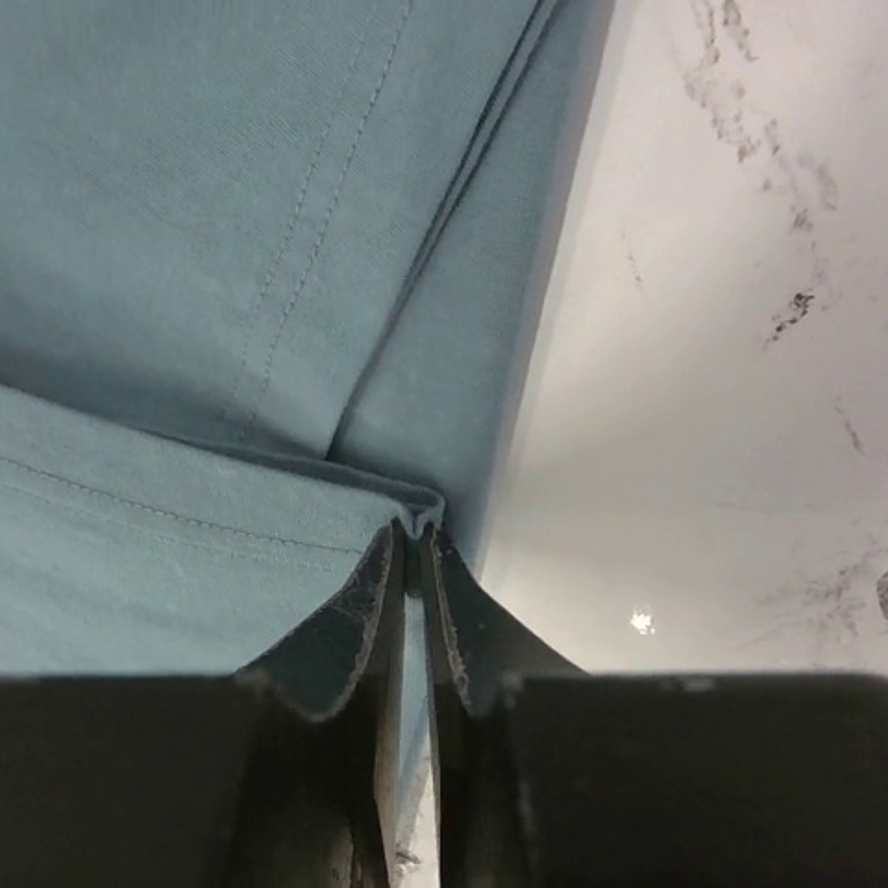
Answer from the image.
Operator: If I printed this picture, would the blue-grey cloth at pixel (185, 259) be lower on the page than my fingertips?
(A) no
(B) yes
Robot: (A)
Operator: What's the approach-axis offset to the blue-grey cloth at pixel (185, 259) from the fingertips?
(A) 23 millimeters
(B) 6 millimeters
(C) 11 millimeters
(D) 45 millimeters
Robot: (D)
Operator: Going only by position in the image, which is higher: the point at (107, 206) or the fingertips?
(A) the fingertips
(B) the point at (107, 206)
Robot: (B)
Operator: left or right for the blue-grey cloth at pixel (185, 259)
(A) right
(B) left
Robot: (B)
